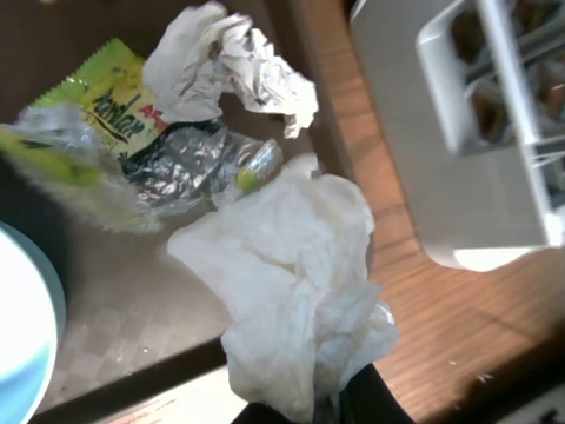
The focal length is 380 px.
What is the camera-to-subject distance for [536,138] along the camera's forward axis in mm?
142

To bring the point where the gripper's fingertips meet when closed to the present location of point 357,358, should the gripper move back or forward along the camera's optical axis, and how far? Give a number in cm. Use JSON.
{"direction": "back", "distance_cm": 2.3}

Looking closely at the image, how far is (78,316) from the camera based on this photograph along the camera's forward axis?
0.675 feet

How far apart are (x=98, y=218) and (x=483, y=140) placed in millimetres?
194

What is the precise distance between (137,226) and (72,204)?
0.033 metres

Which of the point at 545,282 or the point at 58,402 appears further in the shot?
the point at 545,282

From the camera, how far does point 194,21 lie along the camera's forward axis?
17.3 cm

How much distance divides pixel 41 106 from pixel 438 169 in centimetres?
20.4

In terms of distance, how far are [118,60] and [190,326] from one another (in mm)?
145

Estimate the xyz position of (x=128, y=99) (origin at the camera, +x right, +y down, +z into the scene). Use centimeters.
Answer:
(-7.7, -5.7, 20.2)

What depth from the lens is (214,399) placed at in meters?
0.219

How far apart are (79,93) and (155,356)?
0.142 meters

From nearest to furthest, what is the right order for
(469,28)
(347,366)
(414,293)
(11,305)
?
1. (347,366)
2. (11,305)
3. (469,28)
4. (414,293)

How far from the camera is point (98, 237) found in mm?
207

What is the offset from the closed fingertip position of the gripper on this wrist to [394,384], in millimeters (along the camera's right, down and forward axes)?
(65, 78, 147)

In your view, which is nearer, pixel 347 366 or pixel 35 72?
pixel 347 366

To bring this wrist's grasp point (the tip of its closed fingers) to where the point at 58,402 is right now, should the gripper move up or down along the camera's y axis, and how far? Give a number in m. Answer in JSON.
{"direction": "down", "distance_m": 0.063}

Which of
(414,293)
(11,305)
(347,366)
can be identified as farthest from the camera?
(414,293)

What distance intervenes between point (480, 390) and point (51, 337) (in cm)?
25.8

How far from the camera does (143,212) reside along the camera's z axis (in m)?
0.206

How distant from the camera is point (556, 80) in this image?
241 millimetres

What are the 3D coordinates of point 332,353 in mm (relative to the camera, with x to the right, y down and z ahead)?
(10, 27, 72)

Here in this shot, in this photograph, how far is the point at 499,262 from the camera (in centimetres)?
22.2

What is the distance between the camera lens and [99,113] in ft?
0.659

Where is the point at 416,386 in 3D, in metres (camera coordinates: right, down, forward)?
(0.088, 0.116, 0.244)

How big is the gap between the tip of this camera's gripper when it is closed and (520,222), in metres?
0.116

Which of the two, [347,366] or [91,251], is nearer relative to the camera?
[347,366]
